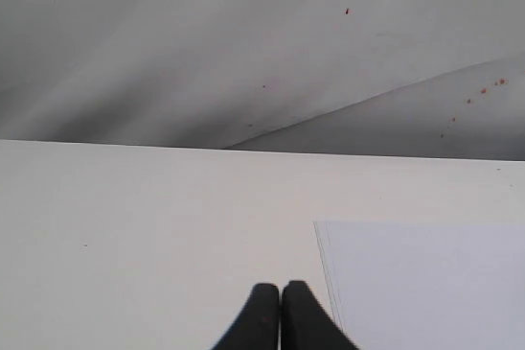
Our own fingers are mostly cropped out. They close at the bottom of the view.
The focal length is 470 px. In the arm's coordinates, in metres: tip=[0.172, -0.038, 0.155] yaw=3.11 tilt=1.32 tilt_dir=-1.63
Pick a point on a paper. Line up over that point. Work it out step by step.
Paper: at (473, 297)
Where the gripper would land: below the image
Offset right in the image ~ 0.200 m
Offset up in the image ~ 0.237 m
Image right, in the arm's axes = (cos(yaw), sin(yaw)) = (cos(3.11), sin(3.11)) = (-1.000, 0.032)
Image up, in the arm's axes = (-sin(yaw), cos(yaw)) = (-0.032, -1.000)
Move = offset right * image right + offset up * image up = 0.200 * (-1.000, 0.032) + 0.237 * (-0.032, -1.000) = (-0.208, -0.231) m
Goal = tip + move = (0.172, -0.038) + (-0.208, -0.231) = (-0.036, -0.269) m
Distance to move = sqrt((-0.208)**2 + (-0.231)**2) = 0.311 m
Already lined up (within 0.02 m)? 0.311 >= 0.02, so no
